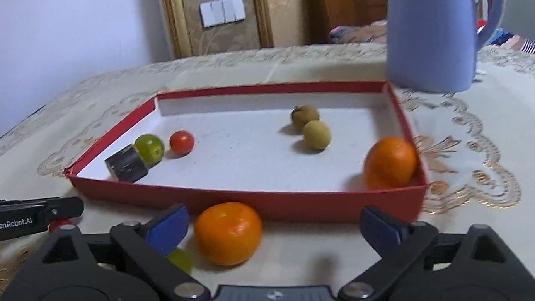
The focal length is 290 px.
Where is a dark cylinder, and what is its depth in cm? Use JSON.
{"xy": [126, 165], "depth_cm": 25.3}
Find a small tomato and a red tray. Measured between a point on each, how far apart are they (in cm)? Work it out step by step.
Small tomato: at (182, 142), depth ≈ 29.7 cm
Red tray: at (244, 198), depth ≈ 19.1 cm
Difference in the image plane ≈ 8.6 cm
Depth difference = 29.7 - 19.1 = 10.6 cm
Distance = sqrt(difference in the image plane^2 + depth difference^2) = sqrt(8.6^2 + 10.6^2) = 13.6 cm
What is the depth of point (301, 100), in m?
0.353
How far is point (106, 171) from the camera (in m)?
0.291
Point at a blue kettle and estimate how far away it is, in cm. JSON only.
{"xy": [433, 16], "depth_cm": 32.9}
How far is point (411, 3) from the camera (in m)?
0.343
